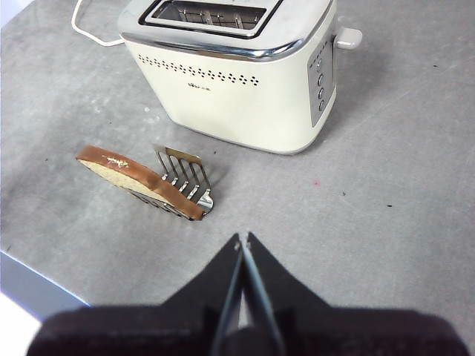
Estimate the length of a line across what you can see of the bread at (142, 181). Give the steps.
Actual size ≈ 16.6 cm
Edge pixels: (80, 152), (202, 209)
Size in pixels = sqrt((202 - 80)^2 + (209 - 152)^2) = 135 px
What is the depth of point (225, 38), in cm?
34.4
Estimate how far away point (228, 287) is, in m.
0.087
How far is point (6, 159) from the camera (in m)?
0.613
